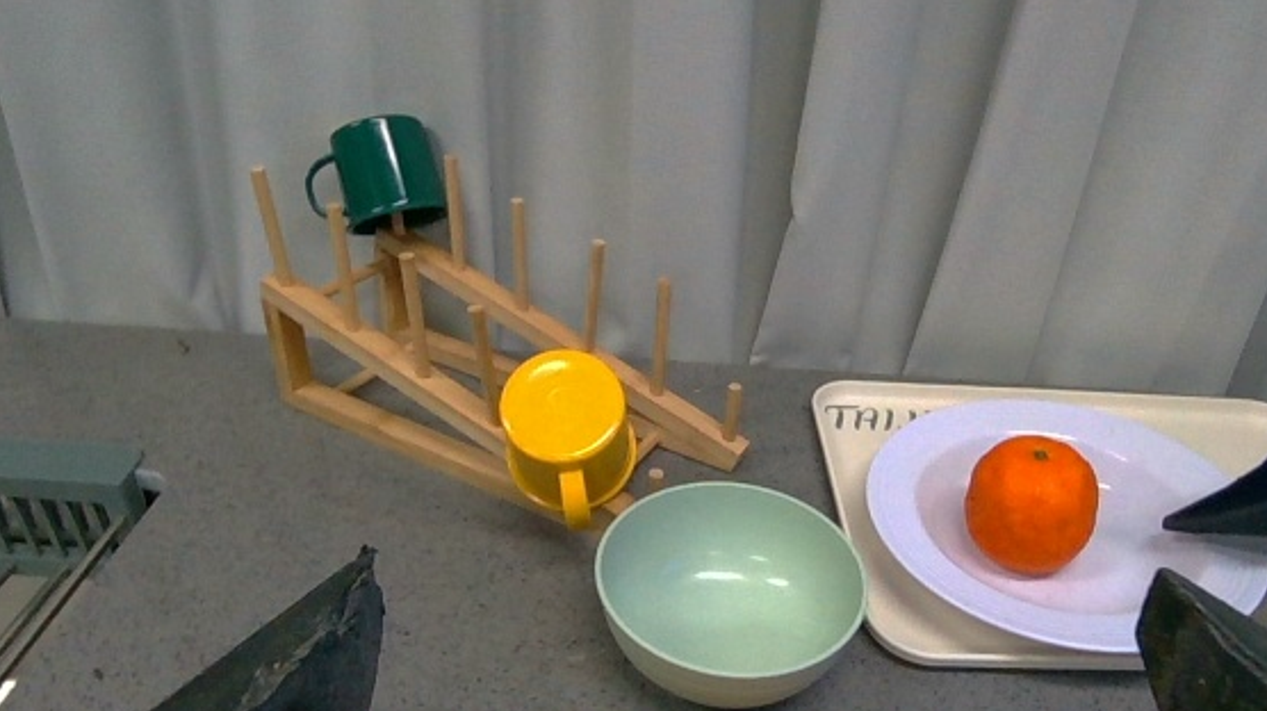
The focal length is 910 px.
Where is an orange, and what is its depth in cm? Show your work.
Pixel: (1031, 500)
Opposite edges: (1015, 569), (1048, 439)
Apparent size = sqrt((1048 - 1015)**2 + (569 - 439)**2) = 134 px
True size ~ 7.8 cm
Distance from the camera = focal length * true size / apparent size = 910 * 7.8 / 134 = 53.0 cm
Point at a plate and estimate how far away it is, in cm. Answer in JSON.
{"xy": [1083, 607], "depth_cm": 52.4}
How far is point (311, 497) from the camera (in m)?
0.57
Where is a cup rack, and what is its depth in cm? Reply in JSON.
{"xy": [388, 347], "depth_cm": 57.8}
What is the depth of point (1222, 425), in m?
0.72
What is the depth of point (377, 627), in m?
0.10
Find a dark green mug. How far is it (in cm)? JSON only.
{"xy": [383, 158], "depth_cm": 63.3}
